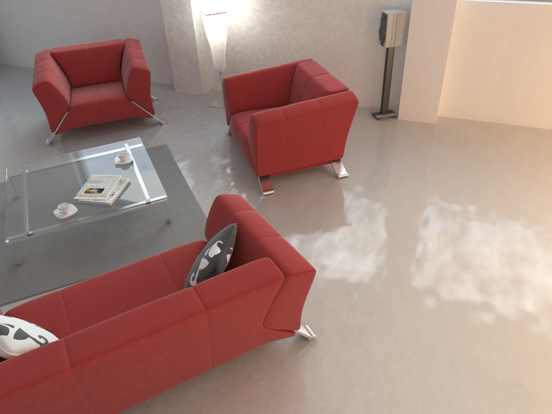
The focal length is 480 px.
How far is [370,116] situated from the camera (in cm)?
532

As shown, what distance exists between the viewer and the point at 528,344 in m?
2.82

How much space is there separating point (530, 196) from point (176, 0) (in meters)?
4.18

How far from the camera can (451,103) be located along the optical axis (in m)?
5.12

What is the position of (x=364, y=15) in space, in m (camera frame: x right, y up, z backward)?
(0.91, 1.98, -4.93)

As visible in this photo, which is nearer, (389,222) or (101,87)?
(389,222)

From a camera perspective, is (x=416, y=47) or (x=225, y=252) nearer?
(x=225, y=252)

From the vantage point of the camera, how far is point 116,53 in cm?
540

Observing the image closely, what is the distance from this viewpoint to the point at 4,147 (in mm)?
5051

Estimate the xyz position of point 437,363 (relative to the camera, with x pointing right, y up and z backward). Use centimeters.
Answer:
(92, -90, -274)

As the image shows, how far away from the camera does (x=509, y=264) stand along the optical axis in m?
3.35

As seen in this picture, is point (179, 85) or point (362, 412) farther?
point (179, 85)

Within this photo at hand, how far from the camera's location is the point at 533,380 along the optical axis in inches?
103

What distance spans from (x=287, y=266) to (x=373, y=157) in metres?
2.52

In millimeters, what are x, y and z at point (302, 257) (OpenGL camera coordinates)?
(138, -263, -2472)

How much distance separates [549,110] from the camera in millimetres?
4811

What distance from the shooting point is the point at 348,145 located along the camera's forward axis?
15.8ft

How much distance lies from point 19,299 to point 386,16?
157 inches

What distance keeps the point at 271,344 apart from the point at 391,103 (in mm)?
3444

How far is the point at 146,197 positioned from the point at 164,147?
133 centimetres

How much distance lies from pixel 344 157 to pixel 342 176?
0.37 metres

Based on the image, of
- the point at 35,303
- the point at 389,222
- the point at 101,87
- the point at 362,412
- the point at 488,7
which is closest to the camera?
the point at 362,412

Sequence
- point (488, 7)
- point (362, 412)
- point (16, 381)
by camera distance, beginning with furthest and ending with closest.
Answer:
point (488, 7), point (362, 412), point (16, 381)
